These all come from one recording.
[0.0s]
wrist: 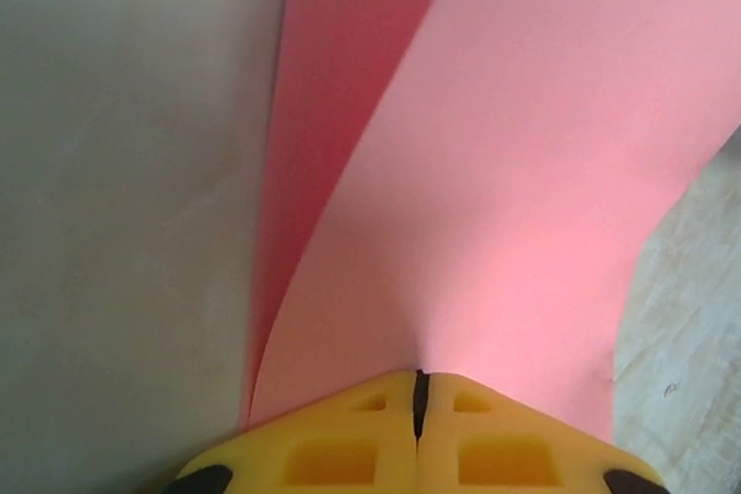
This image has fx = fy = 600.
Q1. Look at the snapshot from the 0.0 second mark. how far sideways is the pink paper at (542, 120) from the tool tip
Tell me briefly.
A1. It comes to 1.7 centimeters to the right.

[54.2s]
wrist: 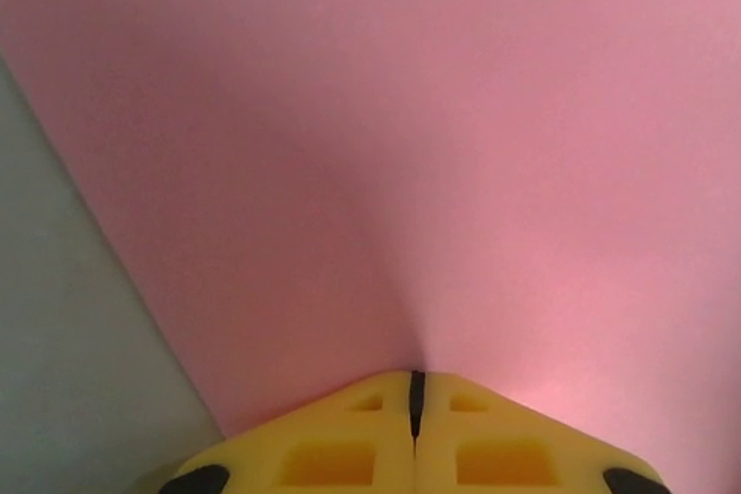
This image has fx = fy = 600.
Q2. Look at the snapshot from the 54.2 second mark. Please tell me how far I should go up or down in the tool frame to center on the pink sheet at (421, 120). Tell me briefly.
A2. A correction of 4.5 centimeters up.

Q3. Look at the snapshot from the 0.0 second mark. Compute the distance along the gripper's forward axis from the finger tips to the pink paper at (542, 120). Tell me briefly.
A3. 0.6 centimeters or so.

